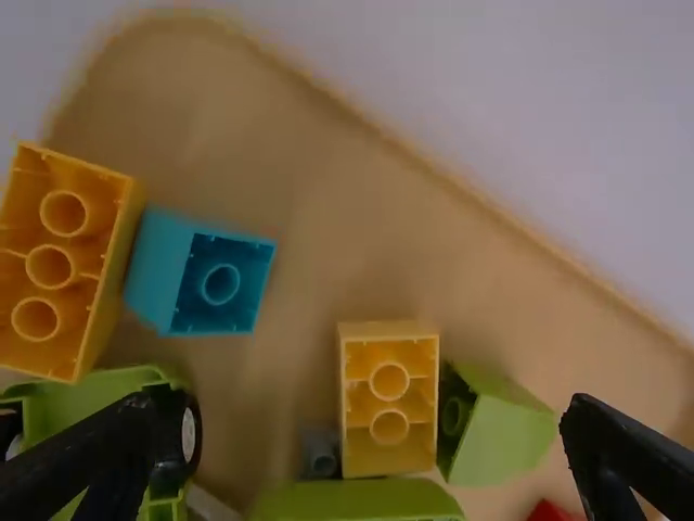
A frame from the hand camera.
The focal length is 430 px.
**Question:** For someone opposite the camera, to bring the small yellow block near (390, 364) closer to the green block near (505, 433), should I say move it to your right or left?
**Answer:** left

**Question:** To make the small yellow block near (390, 364)'s bounding box enclose the green block near (505, 433) as well, do you extend it on the right or left side?
**Answer:** right

